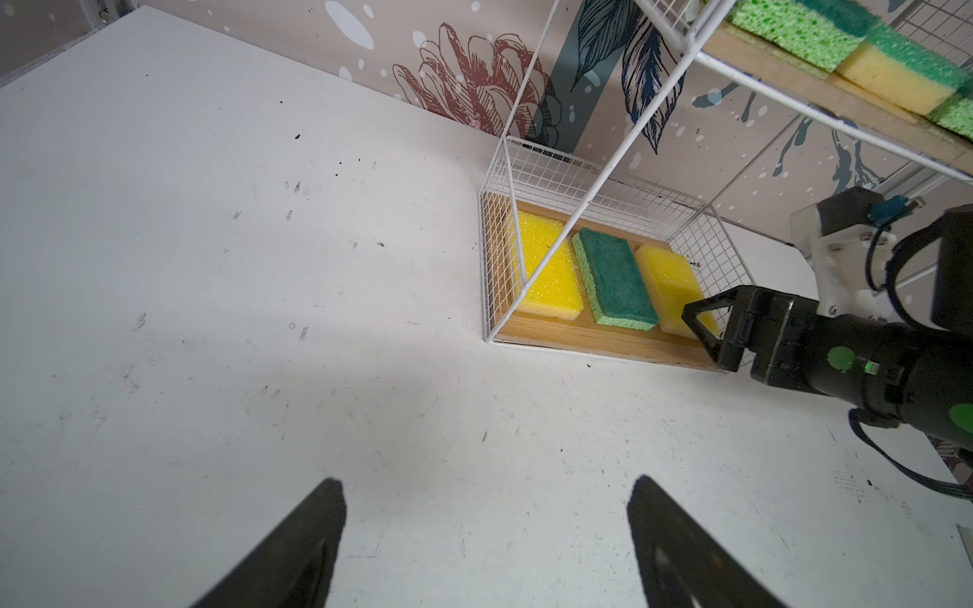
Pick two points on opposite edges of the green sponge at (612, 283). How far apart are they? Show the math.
True span ≈ 12.0 cm
Edge pixels: (592, 230), (629, 327)
Span in the image = √((629 - 592)² + (327 - 230)²) = 104 px
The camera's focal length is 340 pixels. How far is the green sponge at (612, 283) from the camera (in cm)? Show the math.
Distance = focal length · true span / span in the image = 340 · 12.0 / 104 = 39.2 cm
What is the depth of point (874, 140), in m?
0.17
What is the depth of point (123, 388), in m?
0.21
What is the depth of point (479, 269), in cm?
36.5
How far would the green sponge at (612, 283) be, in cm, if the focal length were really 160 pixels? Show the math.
Distance = focal length · true span / span in the image = 160 · 12.0 / 104 = 18.5 cm
